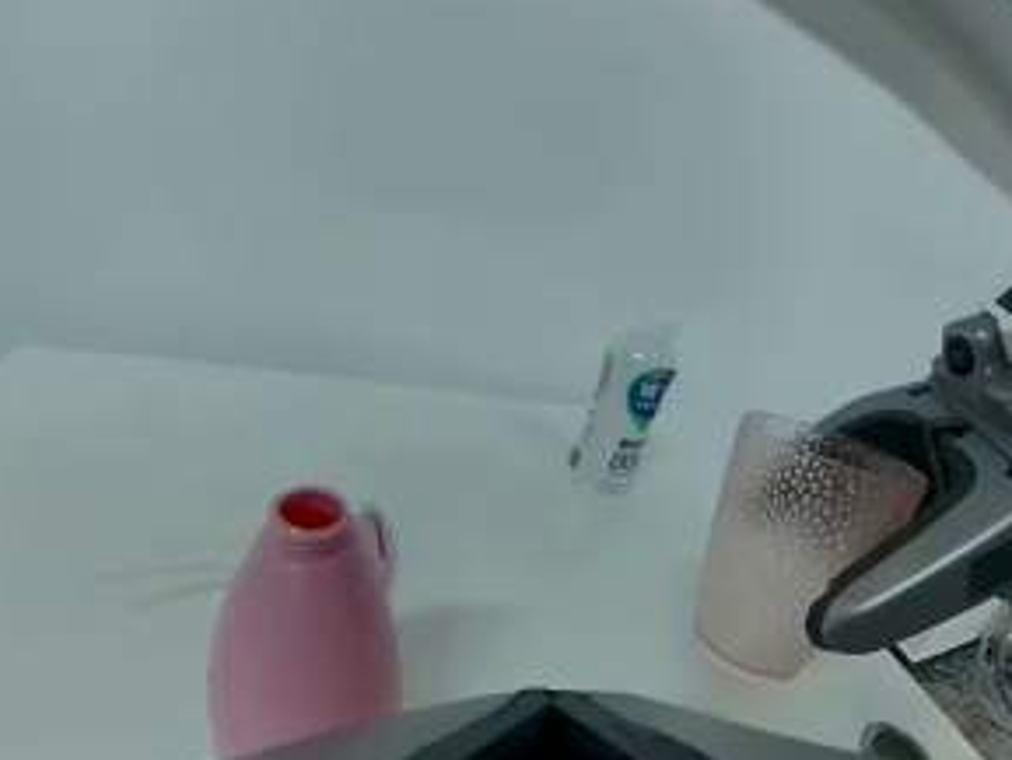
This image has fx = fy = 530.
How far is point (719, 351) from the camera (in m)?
0.747
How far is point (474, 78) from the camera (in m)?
0.486
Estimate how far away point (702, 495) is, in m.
0.569
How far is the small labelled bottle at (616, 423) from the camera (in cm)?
49.5
